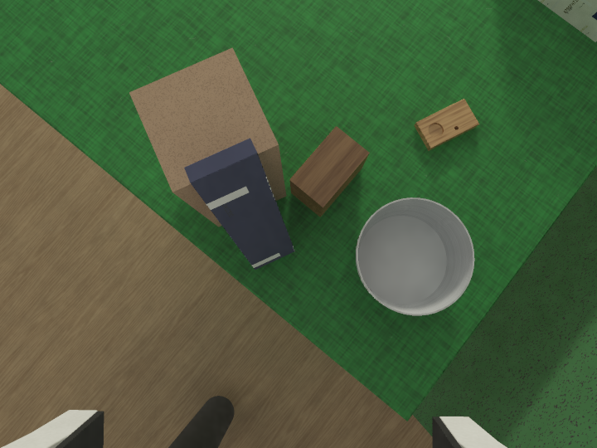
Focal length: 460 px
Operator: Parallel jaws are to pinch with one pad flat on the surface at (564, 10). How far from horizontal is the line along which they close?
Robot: 0 degrees
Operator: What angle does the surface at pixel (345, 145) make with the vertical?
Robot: 90 degrees
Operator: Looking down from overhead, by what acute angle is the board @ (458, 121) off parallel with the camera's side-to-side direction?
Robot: 27 degrees
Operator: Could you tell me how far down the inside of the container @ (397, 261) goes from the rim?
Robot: 5.5 centimetres
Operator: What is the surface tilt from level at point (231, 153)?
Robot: 14 degrees
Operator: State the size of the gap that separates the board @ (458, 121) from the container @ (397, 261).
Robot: 7.3 centimetres
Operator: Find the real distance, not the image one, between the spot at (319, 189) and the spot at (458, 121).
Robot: 18.4 centimetres
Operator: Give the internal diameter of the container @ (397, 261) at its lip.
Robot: 10.7 centimetres
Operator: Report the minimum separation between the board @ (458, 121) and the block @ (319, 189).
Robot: 7.5 centimetres
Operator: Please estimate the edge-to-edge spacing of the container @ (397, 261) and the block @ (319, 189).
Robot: 4.0 centimetres
